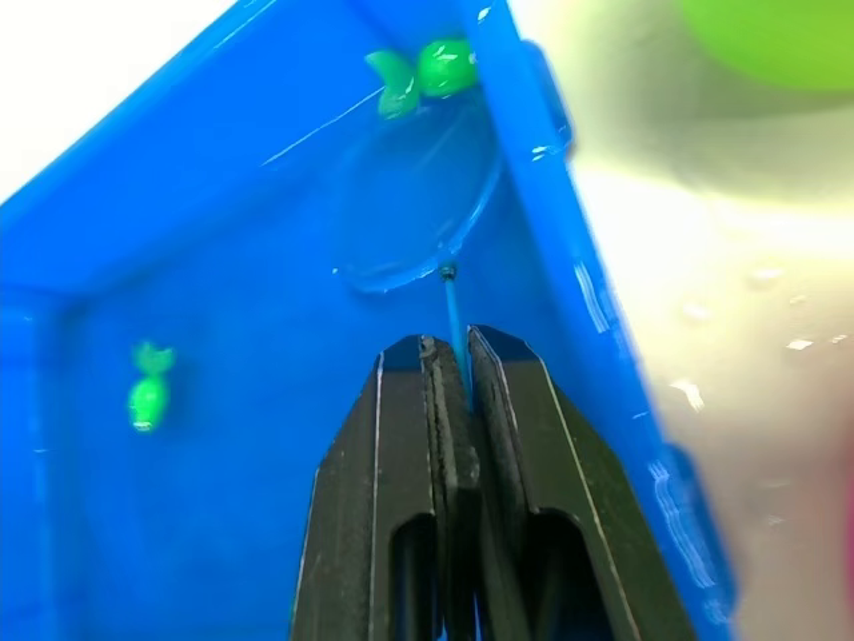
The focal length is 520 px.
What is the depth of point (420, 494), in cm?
5.8
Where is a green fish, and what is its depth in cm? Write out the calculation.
Pixel: (150, 394)
Endpoints: (144, 432), (155, 349)
Apparent size = √((155 − 144)² + (432 − 349)²) = 84 px
Physical size ≈ 3.6 cm
Distance from the camera = focal length × physical size / apparent size = 520 × 3.6 / 84 = 22.3 cm
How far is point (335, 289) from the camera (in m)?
0.177
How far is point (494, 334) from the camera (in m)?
0.085
